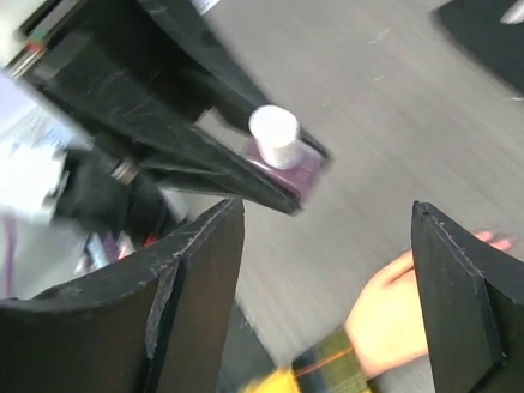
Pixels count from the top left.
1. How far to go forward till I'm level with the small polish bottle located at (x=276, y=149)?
about 4 centimetres
